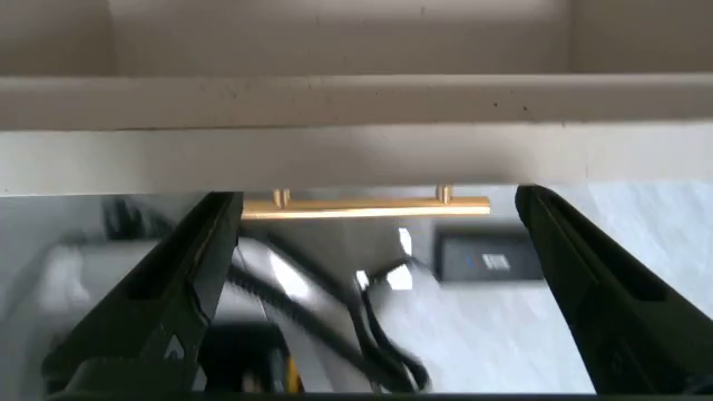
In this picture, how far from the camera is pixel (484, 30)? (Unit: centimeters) 25.9 centimeters
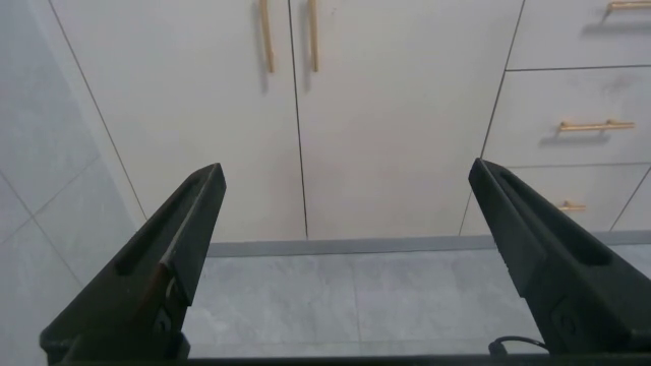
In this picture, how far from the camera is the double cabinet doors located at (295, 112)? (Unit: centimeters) 68.7 centimeters
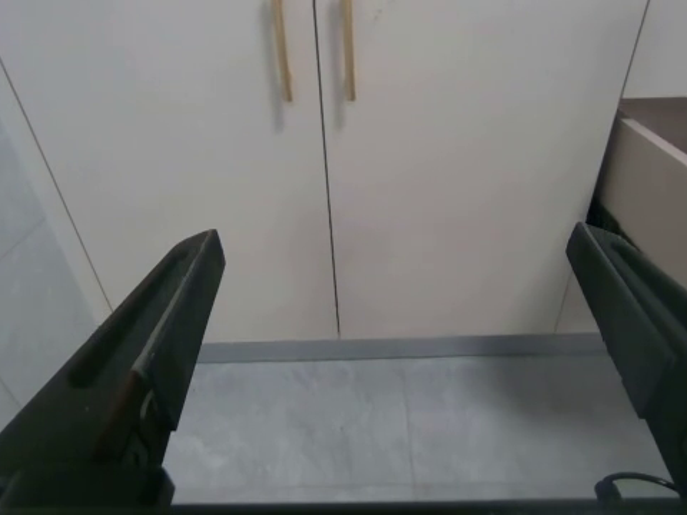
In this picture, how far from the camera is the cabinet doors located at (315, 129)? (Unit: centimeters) 66.0 centimeters
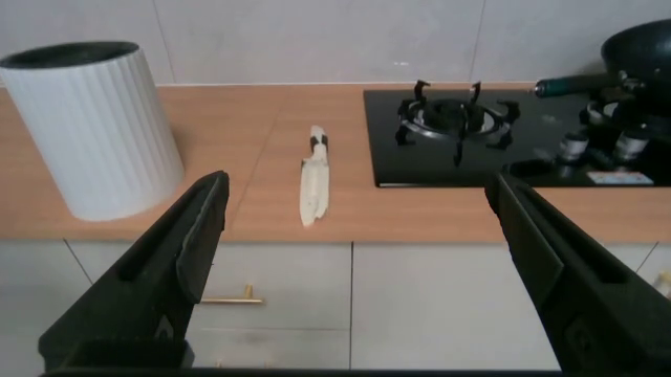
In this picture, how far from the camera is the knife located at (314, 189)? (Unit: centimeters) 49.1 centimeters
